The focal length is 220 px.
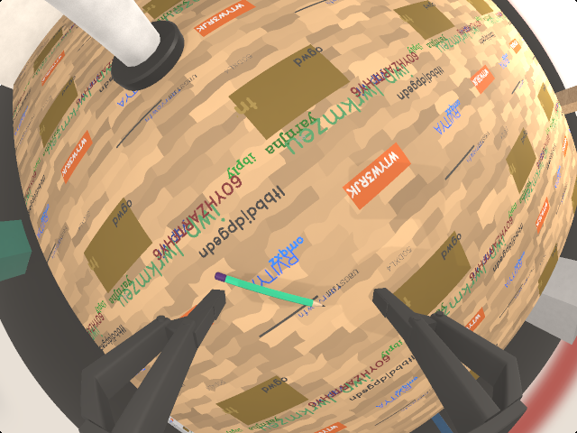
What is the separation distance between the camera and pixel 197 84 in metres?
0.176

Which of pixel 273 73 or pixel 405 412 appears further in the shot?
pixel 405 412

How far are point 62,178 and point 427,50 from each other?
0.476m

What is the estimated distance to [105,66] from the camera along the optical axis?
0.170m

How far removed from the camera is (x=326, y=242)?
18.7 cm

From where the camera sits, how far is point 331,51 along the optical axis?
17.7 centimetres

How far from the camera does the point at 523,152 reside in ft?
0.613

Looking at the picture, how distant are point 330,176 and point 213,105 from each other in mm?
124

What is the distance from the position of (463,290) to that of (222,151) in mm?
297

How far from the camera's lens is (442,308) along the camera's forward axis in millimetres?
194

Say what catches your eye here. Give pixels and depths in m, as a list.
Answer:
- pencil [266,290]: 0.181 m

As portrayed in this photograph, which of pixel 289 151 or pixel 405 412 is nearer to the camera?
pixel 289 151

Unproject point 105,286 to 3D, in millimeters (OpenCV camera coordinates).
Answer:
(-207, 79, 185)

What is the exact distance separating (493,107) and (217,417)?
547 mm

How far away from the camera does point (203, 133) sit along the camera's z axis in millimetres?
179

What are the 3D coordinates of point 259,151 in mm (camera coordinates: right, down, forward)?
(-25, -55, 181)

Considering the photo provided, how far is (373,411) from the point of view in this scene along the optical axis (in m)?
0.201
